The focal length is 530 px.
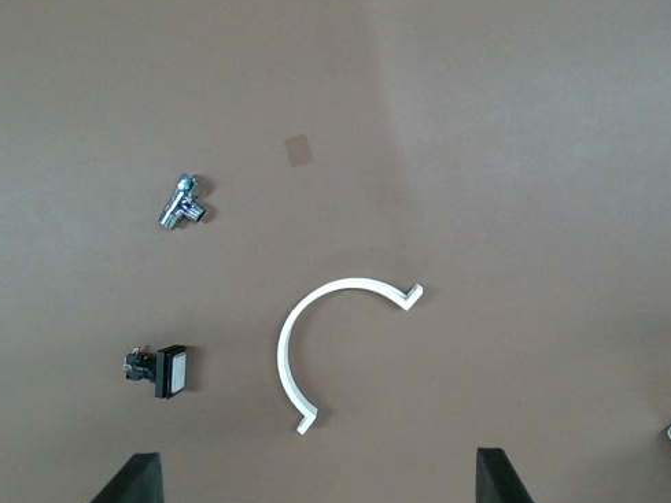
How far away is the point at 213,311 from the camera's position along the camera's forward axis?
22.54 inches

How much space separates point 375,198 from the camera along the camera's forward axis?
55.6 cm

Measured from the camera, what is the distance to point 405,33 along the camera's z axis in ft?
1.787

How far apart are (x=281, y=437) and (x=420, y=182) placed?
1.021 feet

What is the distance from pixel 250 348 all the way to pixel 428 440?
0.216 m

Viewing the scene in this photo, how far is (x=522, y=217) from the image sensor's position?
1.795ft

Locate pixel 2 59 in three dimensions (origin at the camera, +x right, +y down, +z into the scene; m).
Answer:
(-0.352, -0.203, 0.574)

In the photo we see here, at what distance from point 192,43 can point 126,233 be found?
8.33 inches

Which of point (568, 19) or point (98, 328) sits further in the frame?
point (98, 328)

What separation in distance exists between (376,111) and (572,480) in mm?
447

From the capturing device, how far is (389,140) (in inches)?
21.72

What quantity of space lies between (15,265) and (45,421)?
17.5 centimetres

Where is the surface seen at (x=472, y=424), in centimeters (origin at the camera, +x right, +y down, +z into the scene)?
(14.7, 18.6, 56.1)

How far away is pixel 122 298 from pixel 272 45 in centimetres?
31.1

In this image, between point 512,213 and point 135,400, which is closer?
point 512,213

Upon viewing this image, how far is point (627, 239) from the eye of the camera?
541 mm

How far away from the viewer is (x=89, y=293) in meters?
0.581

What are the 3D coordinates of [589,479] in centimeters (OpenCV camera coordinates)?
(27.4, 24.6, 55.6)

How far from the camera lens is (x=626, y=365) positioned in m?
0.548

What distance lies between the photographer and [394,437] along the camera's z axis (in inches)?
22.34
